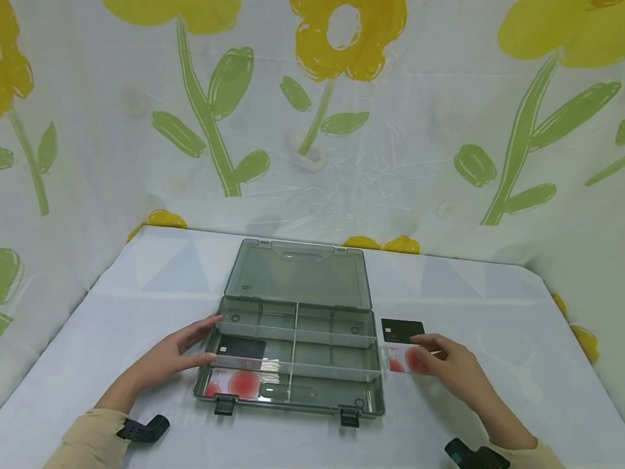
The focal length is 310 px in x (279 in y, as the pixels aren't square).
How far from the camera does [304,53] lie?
0.51m

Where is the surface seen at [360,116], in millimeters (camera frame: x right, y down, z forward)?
(89, -243, 575)

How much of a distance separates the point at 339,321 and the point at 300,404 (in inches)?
7.08

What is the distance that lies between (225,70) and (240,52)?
44 millimetres

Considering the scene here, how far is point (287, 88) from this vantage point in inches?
21.62

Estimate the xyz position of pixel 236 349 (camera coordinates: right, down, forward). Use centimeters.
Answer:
(-14.1, 23.5, 55.3)

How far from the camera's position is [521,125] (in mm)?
569

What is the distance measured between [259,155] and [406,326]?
49.6 cm

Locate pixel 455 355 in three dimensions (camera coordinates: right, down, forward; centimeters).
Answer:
(21.6, 20.5, 47.9)

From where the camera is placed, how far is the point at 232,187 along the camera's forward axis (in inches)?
27.39

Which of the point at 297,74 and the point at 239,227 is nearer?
the point at 297,74

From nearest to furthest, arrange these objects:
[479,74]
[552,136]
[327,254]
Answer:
1. [479,74]
2. [552,136]
3. [327,254]

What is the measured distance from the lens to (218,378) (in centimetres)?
50.8

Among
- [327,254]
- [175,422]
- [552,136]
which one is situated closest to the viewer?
[175,422]

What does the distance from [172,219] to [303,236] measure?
0.34 meters

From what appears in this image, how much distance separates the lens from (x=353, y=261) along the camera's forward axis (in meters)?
0.74

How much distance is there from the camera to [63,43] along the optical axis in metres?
0.43

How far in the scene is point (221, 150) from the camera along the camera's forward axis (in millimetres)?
626

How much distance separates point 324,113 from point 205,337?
0.51 metres

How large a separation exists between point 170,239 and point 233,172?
10.08 inches

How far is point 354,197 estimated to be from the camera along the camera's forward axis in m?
0.69
